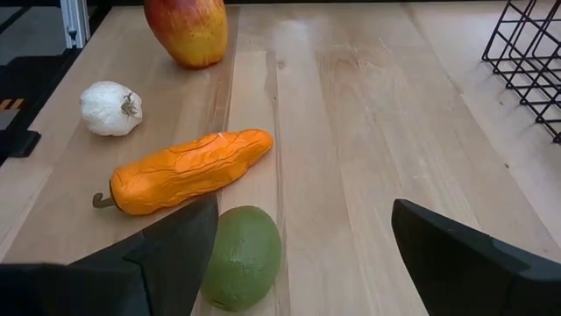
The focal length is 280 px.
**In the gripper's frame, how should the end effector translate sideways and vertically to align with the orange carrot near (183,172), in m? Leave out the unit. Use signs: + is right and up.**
[-0.080, -0.022]

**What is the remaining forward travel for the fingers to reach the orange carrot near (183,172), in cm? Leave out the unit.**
8.4

